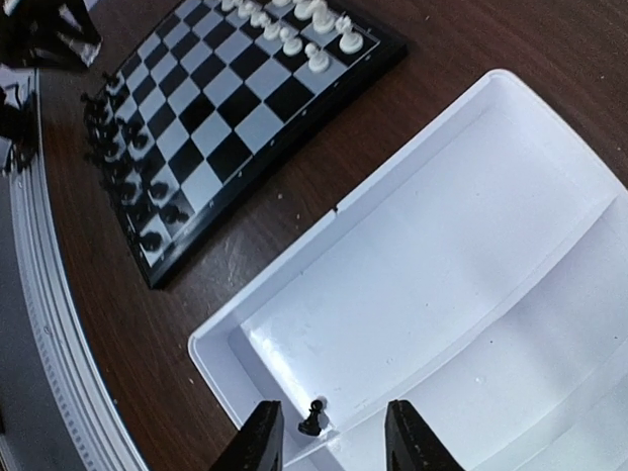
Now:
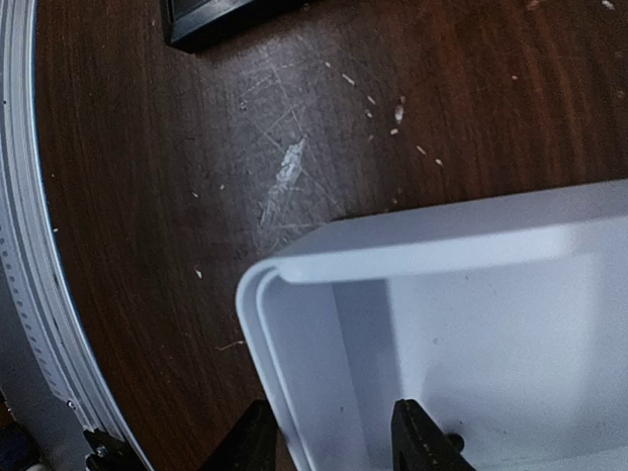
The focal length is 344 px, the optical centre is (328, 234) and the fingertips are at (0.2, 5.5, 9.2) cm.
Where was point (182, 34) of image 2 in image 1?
[155, 284]
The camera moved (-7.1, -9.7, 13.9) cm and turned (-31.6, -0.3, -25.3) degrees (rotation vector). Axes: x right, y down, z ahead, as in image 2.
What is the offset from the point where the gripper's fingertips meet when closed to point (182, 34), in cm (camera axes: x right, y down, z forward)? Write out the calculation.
Same point in image 1: (155, 284)
Lens distortion: too large to triangulate
Depth: about 8.8 cm
Right of the camera: about -4.6 cm
Down from the camera: about -6.2 cm
Offset = (right, down, depth) - fingertips = (-4.6, -6.2, 8.8) - (0.2, 5.5, 9.2) = (-4.8, -11.7, -0.4) cm
Is that point where the fingertips would close? no
